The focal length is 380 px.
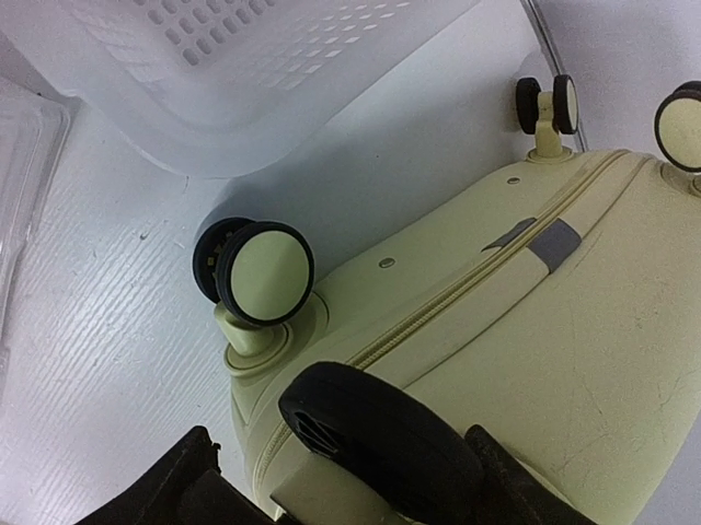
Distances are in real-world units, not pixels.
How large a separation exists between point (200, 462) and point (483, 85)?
32.3 centimetres

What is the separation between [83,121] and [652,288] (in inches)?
11.44

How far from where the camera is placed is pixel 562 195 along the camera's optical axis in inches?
7.56

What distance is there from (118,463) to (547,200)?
0.354m

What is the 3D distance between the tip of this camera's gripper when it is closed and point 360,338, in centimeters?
7.6

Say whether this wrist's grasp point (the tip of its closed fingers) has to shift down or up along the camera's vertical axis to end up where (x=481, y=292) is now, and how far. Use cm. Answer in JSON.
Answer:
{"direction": "up", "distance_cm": 3.7}

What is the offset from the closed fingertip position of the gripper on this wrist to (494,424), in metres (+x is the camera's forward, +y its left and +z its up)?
(0.019, -0.053, -0.005)

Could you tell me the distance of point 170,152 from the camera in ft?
0.327

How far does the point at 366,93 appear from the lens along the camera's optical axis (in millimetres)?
235

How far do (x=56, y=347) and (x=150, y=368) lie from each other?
2.60 inches

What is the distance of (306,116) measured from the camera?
115 mm

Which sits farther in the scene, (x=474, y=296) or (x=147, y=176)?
(x=147, y=176)

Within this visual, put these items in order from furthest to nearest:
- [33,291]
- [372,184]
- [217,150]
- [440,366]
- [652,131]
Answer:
1. [652,131]
2. [372,184]
3. [33,291]
4. [440,366]
5. [217,150]

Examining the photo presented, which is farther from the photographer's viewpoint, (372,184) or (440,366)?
(372,184)

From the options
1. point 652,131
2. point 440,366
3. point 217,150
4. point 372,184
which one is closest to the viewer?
point 217,150

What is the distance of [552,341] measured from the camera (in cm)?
12.8

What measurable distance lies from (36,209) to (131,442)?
0.588 ft

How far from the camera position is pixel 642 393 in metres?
0.097

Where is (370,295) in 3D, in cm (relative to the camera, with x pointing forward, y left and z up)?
(20.4, -1.6, -2.1)

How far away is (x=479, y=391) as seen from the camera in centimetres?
12.4

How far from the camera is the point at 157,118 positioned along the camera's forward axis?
0.095m

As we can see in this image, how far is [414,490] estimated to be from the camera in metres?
0.067

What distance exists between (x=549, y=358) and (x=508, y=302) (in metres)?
0.033

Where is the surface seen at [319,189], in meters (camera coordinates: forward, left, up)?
(0.241, 0.014, 0.044)

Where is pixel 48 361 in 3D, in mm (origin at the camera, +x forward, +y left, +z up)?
(183, 188, -67)

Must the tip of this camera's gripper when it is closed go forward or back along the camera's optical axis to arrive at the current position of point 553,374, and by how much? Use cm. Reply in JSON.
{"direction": "forward", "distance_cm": 2.4}

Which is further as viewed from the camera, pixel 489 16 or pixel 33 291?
pixel 489 16
